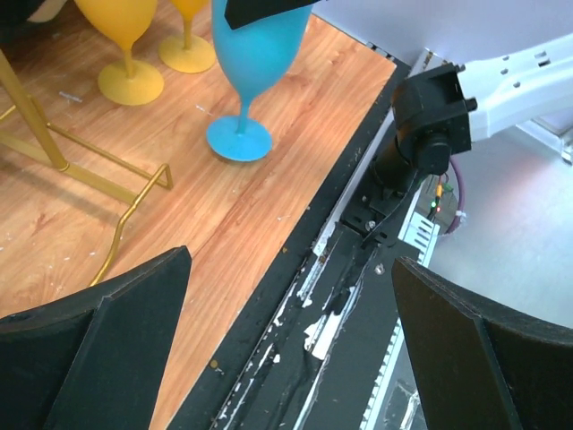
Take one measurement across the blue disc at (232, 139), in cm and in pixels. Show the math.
Actual size ≈ 7.4 cm
Edges: (207, 139), (271, 139)
Size in pixels = 271 − 207 = 64 px
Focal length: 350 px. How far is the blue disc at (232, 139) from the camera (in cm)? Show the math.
Depth = focal length × actual size ÷ size in pixels = 350 × 7.4 ÷ 64 = 40.5 cm
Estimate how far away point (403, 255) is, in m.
0.408
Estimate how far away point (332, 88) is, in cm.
51.1
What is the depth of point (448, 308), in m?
0.096
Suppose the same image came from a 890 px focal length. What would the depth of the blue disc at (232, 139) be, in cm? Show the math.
Depth = focal length × actual size ÷ size in pixels = 890 × 7.4 ÷ 64 = 102.9 cm
